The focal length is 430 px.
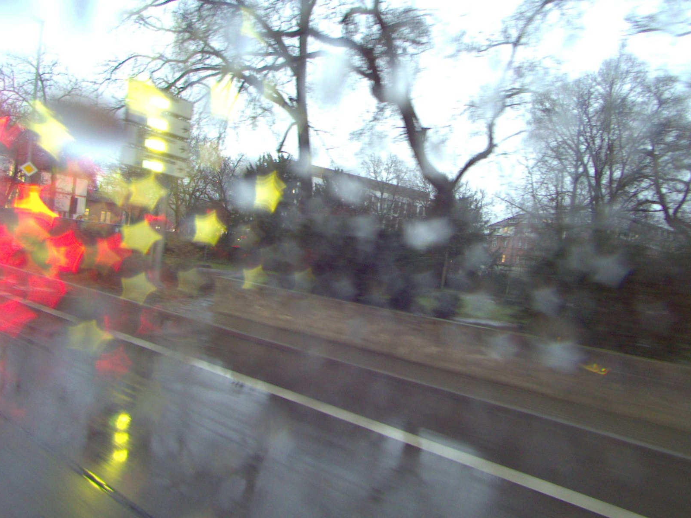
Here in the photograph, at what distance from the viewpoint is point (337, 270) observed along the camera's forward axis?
9390 mm

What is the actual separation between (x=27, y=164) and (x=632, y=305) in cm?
1942

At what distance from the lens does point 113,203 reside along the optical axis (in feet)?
38.3

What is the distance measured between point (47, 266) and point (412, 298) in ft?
38.1

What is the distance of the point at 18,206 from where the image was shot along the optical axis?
16.3 m

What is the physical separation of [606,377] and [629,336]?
1574 millimetres

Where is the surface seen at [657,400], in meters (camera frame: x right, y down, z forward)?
(3.96, 1.73, 5.23)

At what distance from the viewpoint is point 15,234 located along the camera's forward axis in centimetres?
1629

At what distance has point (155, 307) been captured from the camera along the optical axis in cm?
974

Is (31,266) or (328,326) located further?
(31,266)

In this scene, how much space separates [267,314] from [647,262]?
23.1 feet

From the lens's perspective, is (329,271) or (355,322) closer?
(355,322)

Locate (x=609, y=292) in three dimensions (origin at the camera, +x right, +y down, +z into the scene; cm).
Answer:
(428, 53, 677)

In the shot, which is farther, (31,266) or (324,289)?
(31,266)

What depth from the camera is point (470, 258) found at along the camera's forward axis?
42880 mm

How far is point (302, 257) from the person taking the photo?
1012cm

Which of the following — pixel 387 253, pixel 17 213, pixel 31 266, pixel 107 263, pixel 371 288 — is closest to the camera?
pixel 371 288

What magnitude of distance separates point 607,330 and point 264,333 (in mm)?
6086

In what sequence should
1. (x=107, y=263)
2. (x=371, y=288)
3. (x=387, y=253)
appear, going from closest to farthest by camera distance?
(x=371, y=288), (x=387, y=253), (x=107, y=263)

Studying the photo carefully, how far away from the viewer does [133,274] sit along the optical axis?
13.6m

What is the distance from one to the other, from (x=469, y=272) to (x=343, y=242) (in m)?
40.3

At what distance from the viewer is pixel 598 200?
19.9 metres

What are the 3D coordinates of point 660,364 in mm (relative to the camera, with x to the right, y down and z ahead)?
(4893, 1584, 6405)
